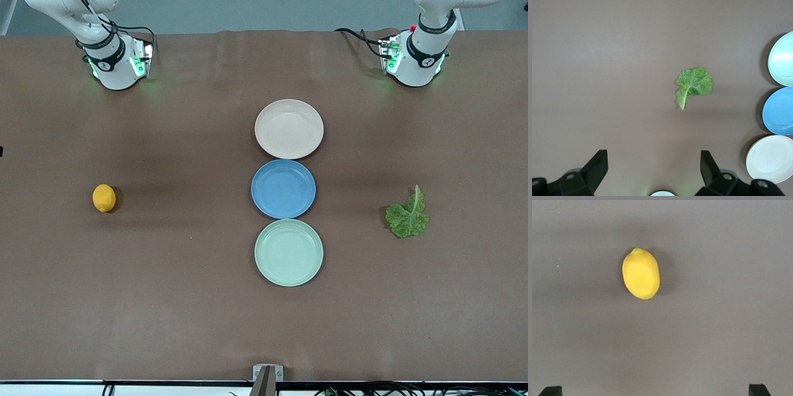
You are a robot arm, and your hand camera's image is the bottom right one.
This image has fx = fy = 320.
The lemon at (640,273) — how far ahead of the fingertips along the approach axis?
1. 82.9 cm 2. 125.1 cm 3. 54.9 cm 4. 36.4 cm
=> 4
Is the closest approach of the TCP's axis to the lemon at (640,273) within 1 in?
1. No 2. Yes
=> 1
